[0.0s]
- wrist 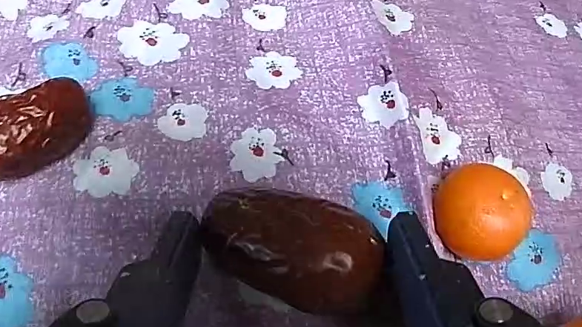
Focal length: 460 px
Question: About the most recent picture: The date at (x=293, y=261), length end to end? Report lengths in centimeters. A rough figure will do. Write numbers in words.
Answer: Five centimetres

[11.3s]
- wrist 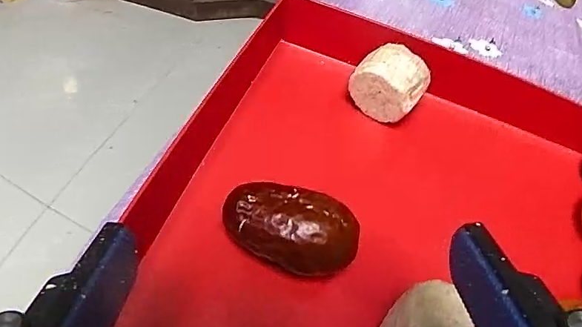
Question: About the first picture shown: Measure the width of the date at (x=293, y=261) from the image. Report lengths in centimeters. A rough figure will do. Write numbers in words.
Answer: Three centimetres

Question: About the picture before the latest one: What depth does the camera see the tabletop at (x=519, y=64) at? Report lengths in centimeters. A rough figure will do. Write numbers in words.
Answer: Twenty-one centimetres

